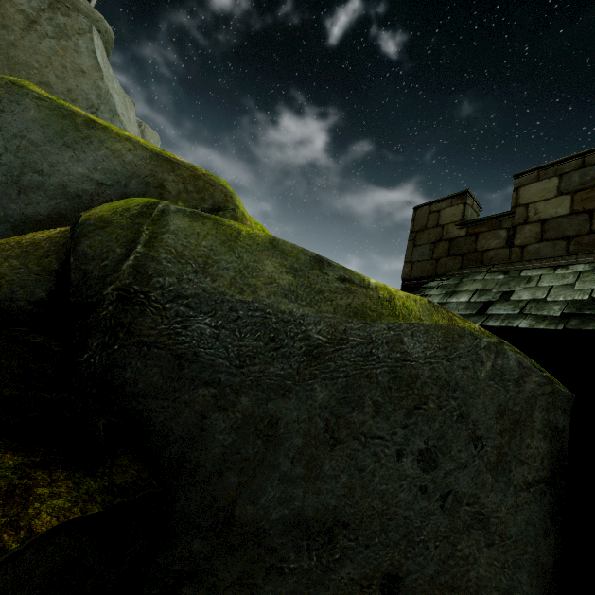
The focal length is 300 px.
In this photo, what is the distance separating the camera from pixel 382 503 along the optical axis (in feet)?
8.39

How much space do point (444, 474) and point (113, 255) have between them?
321 cm

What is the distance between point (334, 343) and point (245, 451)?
110 cm

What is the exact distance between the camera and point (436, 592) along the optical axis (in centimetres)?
254

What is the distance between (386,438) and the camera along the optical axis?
103 inches

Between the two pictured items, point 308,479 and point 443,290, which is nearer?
point 308,479

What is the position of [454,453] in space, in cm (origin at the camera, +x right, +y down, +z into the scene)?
(139, 138, 270)

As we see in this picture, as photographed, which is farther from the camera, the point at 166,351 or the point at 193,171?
the point at 193,171

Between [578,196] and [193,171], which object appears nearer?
[193,171]

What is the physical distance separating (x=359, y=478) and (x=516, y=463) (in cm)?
157

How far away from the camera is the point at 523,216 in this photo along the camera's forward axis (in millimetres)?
5421

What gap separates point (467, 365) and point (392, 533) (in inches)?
61.9

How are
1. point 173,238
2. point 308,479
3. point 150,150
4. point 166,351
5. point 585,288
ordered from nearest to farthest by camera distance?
point 166,351, point 173,238, point 308,479, point 150,150, point 585,288

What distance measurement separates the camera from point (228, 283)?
7.68 feet

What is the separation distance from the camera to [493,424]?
9.17 ft

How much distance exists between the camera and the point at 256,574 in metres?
2.38

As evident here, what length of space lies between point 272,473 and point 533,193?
6230 millimetres

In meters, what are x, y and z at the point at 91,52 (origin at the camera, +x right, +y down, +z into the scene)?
(-6.02, -7.14, 8.73)

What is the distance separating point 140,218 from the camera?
7.55ft

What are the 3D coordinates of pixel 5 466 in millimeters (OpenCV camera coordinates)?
(-1491, 862, 1533)

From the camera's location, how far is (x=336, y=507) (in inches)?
98.5

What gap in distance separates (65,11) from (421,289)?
480 inches

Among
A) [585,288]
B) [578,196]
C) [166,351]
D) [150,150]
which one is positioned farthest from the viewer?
[578,196]
